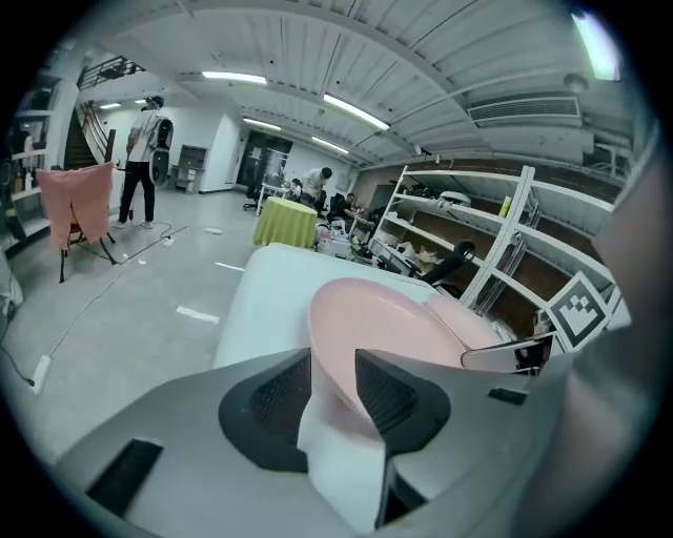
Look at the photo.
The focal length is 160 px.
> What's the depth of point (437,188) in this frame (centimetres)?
232.9
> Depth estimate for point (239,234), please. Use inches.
89.5
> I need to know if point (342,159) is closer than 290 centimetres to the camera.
nope
